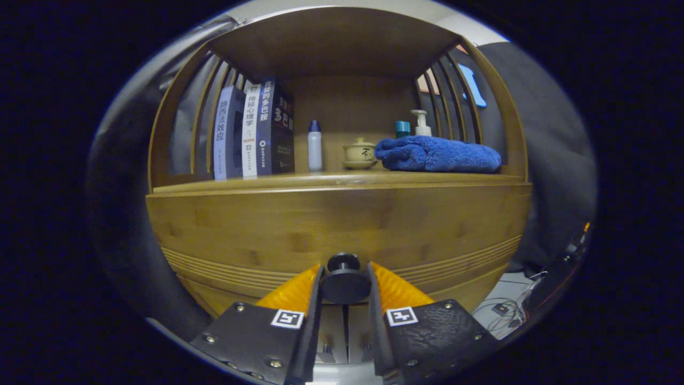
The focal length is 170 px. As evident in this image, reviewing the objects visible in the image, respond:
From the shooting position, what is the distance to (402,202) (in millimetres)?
134

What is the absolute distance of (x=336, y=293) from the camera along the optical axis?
107 millimetres

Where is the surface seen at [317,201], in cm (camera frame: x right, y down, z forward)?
(-2.1, 0.2, 13.2)

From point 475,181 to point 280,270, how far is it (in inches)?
8.28

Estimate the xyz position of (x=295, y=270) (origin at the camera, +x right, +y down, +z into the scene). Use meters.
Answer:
(-0.045, 0.073, 0.141)

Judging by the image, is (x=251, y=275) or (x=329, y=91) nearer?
(x=251, y=275)

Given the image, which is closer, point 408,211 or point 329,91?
point 408,211

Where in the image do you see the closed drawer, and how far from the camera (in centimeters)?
(342,230), 13.6 centimeters

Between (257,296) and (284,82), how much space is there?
2.042ft

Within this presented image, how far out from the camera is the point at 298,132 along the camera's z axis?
0.46 m

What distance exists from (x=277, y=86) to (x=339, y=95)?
0.708 feet

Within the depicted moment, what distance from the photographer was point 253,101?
0.903 feet

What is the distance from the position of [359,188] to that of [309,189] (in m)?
0.04

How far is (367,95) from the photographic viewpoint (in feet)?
1.47

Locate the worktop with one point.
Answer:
(342, 179)

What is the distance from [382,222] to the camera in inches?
5.37

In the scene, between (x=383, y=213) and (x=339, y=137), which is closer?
(x=383, y=213)

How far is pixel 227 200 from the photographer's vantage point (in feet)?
0.43

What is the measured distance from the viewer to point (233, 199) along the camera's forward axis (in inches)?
5.17
